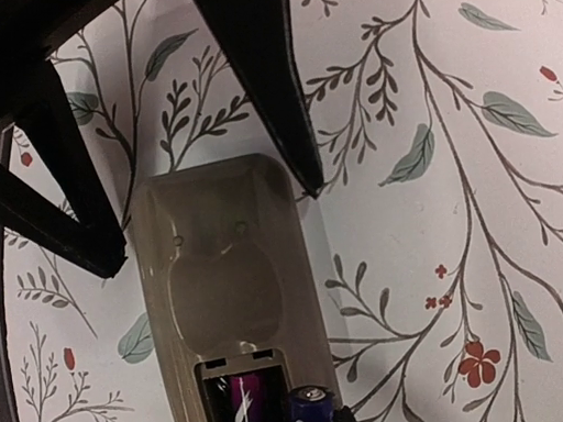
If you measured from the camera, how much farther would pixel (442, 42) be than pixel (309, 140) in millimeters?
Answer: 44 millimetres
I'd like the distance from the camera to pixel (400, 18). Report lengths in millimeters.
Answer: 129 millimetres
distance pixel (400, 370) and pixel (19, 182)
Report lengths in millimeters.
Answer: 125 millimetres
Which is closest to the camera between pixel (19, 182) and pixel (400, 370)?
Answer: pixel (19, 182)
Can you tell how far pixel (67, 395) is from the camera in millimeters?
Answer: 118 millimetres
